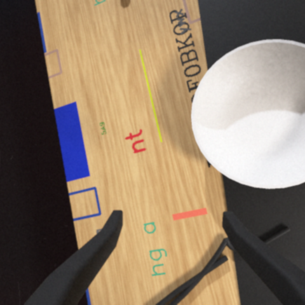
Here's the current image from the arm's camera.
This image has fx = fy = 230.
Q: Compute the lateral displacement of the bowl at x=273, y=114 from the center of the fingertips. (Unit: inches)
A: Should be 4.7 in to the right.
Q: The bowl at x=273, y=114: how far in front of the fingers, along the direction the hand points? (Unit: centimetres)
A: 11.6 cm from the fingertips.
